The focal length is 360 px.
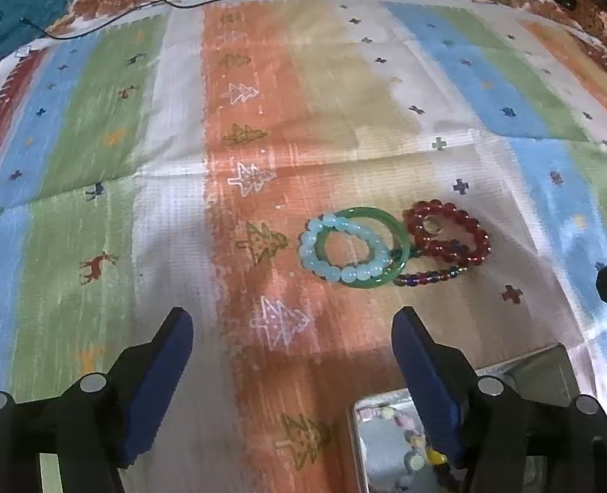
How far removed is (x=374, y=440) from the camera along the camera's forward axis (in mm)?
208

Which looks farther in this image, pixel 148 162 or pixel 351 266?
pixel 148 162

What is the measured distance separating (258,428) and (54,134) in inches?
15.27

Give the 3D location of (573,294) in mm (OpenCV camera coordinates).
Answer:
(249, 48, 263)

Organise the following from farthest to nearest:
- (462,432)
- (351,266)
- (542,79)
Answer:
(542,79) → (351,266) → (462,432)

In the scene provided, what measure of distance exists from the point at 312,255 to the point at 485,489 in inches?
9.22

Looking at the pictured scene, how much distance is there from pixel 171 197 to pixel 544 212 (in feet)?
1.19

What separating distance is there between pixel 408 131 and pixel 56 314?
0.37 metres

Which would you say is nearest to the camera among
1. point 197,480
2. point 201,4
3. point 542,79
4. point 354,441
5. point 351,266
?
point 354,441

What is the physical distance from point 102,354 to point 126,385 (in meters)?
0.18

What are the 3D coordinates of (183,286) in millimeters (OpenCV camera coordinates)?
(-89, 30, 256)

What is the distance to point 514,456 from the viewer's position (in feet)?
0.18

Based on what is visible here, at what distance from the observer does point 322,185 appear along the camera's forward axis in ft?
1.03

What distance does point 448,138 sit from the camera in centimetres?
34.9

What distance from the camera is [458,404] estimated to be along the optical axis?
0.07m

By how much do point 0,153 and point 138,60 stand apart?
9.04 inches

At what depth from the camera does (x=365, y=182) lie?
0.32 meters

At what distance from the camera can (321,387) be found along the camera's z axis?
229 millimetres

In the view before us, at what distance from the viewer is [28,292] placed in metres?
0.24

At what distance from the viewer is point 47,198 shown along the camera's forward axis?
0.29m

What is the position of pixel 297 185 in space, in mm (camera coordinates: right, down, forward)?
(-5, -53, 315)

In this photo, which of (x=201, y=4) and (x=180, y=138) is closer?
(x=180, y=138)

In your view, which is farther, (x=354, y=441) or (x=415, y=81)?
(x=415, y=81)
